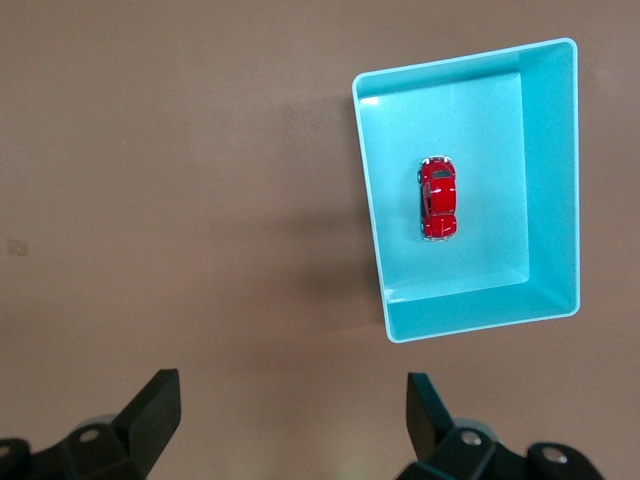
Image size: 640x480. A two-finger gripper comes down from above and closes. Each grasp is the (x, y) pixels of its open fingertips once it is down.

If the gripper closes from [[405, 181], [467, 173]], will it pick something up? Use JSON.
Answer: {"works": true}

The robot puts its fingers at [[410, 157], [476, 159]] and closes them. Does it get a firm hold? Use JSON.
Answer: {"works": false, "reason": "slips"}

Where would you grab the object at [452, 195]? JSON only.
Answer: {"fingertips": [[408, 190], [463, 211]]}

